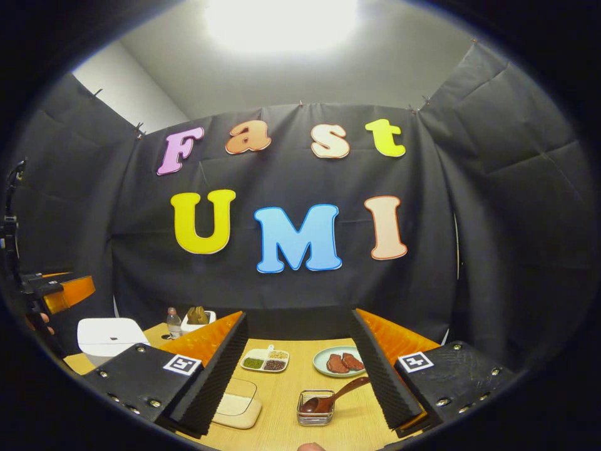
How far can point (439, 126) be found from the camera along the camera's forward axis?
76.5cm

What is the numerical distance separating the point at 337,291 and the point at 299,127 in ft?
3.181

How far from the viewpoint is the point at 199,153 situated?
95.4cm

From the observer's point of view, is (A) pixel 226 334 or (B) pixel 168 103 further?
(B) pixel 168 103

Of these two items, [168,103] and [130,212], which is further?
[168,103]

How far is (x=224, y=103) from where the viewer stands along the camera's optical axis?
2.391 meters

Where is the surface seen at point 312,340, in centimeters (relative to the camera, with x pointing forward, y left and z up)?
(75.7, -5.3, -57.7)

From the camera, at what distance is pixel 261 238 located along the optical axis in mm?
862

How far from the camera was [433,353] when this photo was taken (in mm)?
60

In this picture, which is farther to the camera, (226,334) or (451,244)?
(451,244)

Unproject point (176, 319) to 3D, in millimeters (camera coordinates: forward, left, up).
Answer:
(555, 455, -390)

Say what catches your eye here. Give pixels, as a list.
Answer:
- small wire-mesh chopstick holder [315,408]
- shallow pale rectangular container [236,406]

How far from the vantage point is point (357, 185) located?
907 mm

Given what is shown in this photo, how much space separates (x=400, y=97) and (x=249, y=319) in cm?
320.3

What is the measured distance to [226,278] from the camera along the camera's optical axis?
82.5cm

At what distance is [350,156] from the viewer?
947 mm

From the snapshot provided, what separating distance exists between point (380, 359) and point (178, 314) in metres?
1.056

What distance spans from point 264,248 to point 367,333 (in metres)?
0.777
